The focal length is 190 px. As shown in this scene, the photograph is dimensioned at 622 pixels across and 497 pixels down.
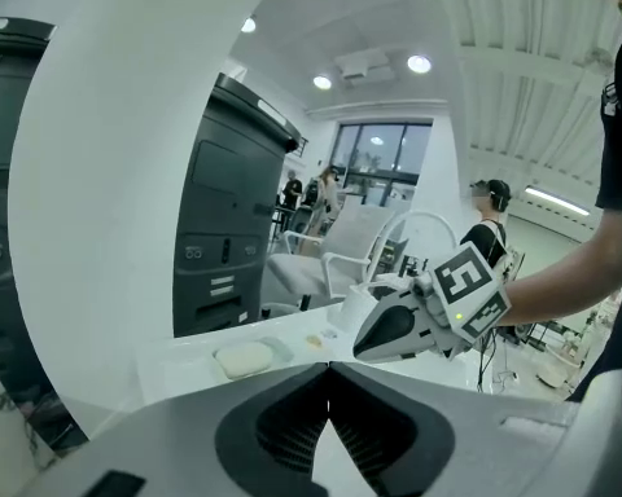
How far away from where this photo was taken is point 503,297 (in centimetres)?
13.6

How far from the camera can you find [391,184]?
17.353 feet

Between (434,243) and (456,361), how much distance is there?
4.236 metres

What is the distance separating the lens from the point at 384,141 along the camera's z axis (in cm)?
543.2

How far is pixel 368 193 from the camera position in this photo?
578.8 cm

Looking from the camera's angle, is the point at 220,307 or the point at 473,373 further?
the point at 220,307

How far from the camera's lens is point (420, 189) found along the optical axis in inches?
174.46

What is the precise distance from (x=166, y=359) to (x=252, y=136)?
61.0 centimetres

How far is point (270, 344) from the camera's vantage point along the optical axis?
0.338m

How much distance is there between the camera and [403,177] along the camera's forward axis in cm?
505.1

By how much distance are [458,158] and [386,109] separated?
11.583 feet

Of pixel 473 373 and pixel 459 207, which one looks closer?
pixel 473 373

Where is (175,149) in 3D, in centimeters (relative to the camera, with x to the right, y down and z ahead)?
(-16.1, -11.8, 19.8)

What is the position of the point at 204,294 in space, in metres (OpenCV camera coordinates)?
(-0.352, 0.146, 0.597)

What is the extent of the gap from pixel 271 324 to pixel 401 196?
5645 mm

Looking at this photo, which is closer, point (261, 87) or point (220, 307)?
point (220, 307)

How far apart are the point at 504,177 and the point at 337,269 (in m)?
3.998

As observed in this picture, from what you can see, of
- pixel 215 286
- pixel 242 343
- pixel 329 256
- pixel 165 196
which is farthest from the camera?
pixel 329 256

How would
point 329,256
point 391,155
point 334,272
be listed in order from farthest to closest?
point 391,155, point 334,272, point 329,256

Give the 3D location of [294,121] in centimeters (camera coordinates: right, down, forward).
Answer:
(-61.3, -434.7, 608.9)

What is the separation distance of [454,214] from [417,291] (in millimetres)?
4919

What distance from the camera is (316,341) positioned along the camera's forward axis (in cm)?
40.2

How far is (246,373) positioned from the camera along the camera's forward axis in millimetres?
263
